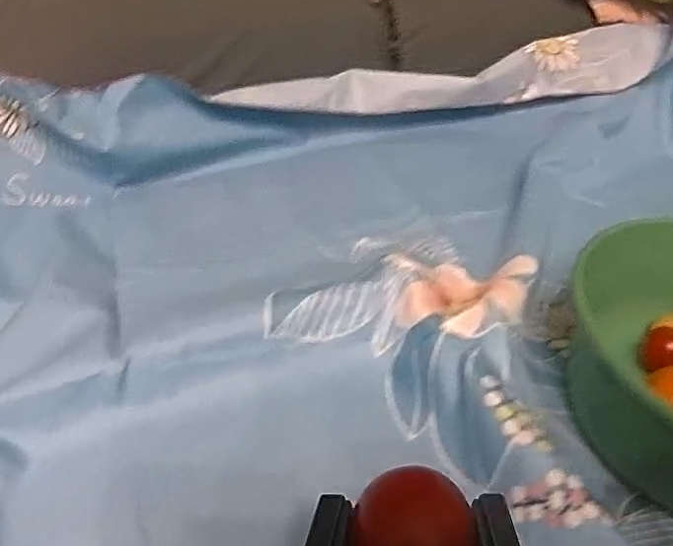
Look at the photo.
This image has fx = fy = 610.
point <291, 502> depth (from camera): 27.5 cm
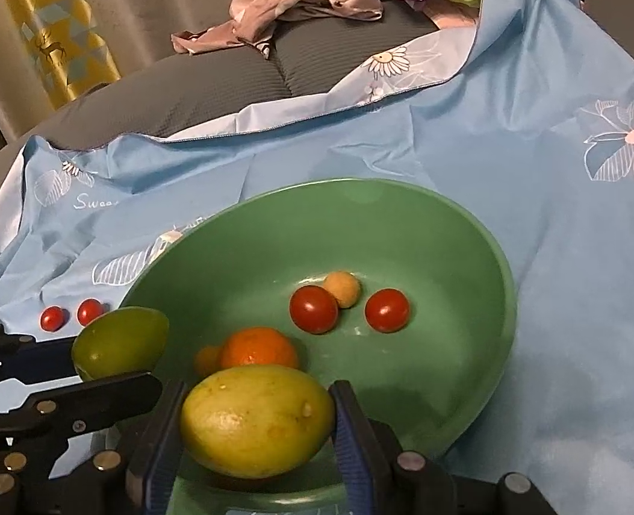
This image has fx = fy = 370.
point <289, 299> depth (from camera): 24.2 cm
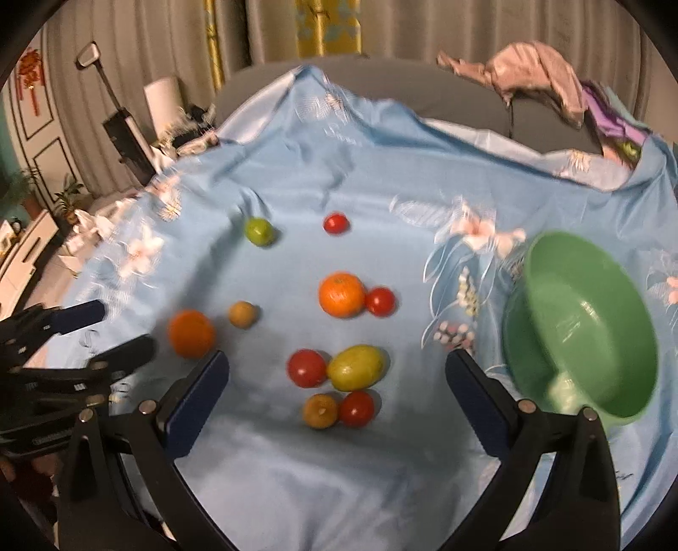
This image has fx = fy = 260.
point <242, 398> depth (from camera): 18.8 cm
